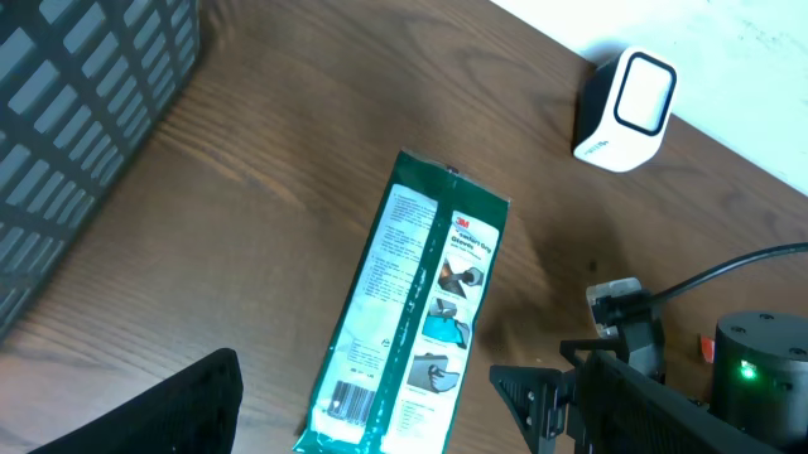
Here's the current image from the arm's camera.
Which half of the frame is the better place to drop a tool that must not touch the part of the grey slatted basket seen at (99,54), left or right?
Right.
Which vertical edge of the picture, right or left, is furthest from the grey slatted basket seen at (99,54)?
Right.
